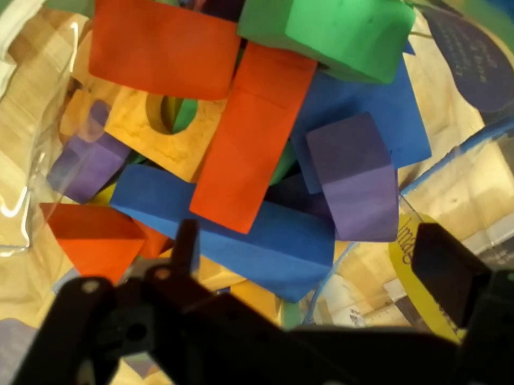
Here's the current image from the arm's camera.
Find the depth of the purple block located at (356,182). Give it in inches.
Approx. 8.0in
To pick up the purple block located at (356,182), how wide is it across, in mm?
Approx. 38mm
